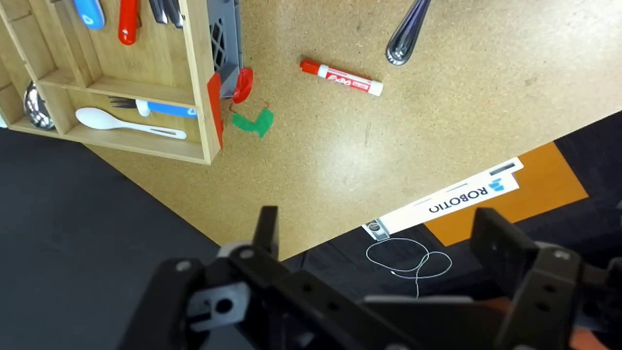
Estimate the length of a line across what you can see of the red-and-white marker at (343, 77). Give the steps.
Physical size ≈ 12.4 cm
Endpoints: (300, 63), (381, 90)
Apparent size = √((381 − 300)² + (90 − 63)²) = 85 px
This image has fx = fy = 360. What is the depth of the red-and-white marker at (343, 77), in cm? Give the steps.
Depth = focal length × physical size / apparent size = 360 × 12.4 / 85 = 52.5 cm
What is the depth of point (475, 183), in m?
1.032
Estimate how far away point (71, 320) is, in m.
0.619
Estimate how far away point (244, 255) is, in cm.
11.4
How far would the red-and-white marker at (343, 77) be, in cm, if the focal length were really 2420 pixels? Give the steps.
Depth = focal length × physical size / apparent size = 2420 × 12.4 / 85 = 353.0 cm
